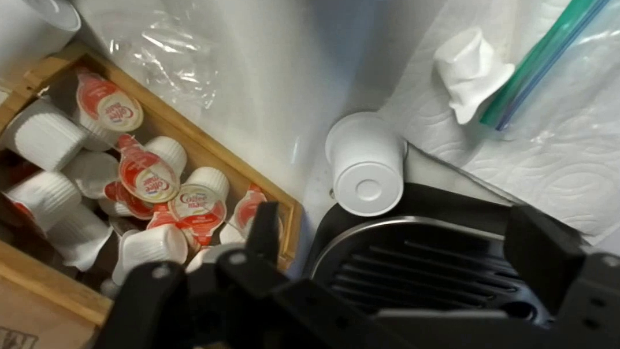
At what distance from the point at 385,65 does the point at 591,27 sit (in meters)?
0.098

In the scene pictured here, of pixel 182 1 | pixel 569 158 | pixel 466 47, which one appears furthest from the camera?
pixel 569 158

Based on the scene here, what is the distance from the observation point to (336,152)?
0.779 feet

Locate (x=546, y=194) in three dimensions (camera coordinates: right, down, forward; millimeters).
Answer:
(147, 12, 263)

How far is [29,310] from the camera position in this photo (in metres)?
0.146

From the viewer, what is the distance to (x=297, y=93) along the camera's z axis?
24.7cm

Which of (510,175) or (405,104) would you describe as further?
(510,175)

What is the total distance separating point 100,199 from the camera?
0.831 feet

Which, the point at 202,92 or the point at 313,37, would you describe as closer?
the point at 313,37

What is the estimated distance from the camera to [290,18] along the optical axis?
223 millimetres

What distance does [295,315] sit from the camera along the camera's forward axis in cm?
8.6

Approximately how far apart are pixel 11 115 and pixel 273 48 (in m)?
0.131

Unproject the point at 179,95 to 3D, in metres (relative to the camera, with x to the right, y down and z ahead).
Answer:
(-0.077, -0.047, 0.253)

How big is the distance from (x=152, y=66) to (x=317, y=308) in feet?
0.659

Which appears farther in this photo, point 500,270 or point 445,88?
point 500,270

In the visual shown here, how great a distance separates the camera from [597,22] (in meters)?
0.199

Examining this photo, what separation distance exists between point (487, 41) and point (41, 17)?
0.723 feet

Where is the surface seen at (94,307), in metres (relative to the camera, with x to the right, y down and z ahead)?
(-0.079, 0.049, 0.156)

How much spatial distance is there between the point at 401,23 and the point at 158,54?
0.134m

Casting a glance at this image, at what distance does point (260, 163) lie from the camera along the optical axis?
0.277 meters

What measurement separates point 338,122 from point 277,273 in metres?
0.157

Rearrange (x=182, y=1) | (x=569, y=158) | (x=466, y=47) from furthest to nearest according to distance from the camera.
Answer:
(x=569, y=158), (x=182, y=1), (x=466, y=47)

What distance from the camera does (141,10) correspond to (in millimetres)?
226
